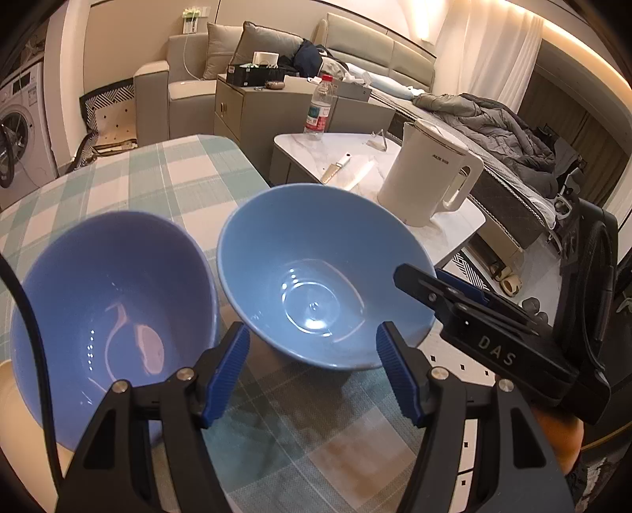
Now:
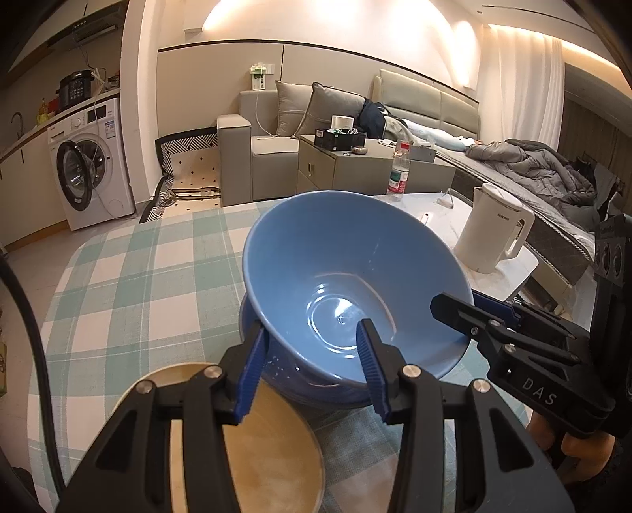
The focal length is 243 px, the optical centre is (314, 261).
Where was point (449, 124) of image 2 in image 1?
[399, 73]
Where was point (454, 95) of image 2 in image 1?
[409, 46]
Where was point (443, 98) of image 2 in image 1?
[396, 48]
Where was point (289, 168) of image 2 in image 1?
[206, 111]
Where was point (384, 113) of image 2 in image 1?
[323, 54]
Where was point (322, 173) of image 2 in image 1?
[233, 112]
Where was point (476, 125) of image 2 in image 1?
[429, 78]
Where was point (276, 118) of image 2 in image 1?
[204, 62]
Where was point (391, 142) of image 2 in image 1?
[320, 80]
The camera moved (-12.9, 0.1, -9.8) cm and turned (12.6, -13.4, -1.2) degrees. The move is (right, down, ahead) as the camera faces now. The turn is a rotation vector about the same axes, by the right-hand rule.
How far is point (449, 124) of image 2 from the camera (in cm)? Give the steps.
Same point in image 1: (399, 73)
Lens distortion: too large to triangulate
Estimated depth ~ 225.0 cm
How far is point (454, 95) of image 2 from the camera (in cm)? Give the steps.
Same point in image 1: (409, 46)
Lens distortion: too large to triangulate
Estimated depth ~ 213.1 cm
